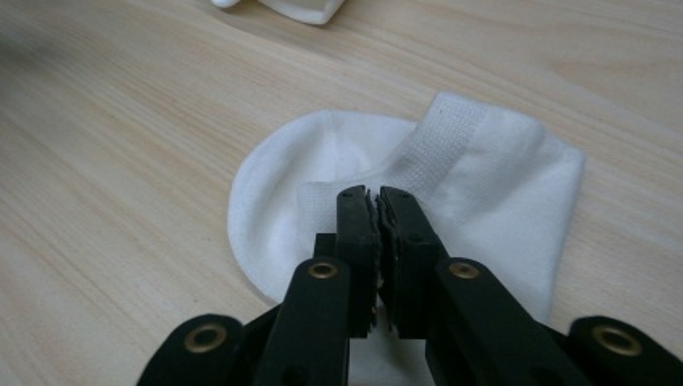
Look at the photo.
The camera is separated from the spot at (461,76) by 13.9 cm.
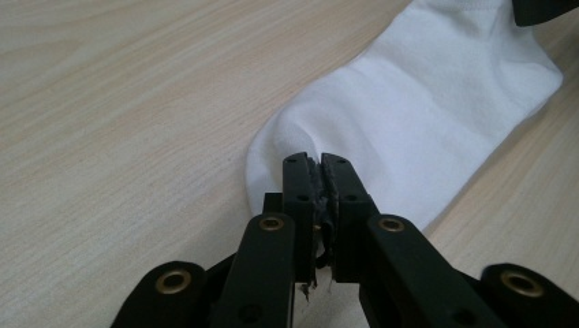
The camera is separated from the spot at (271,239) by 6.4 cm.
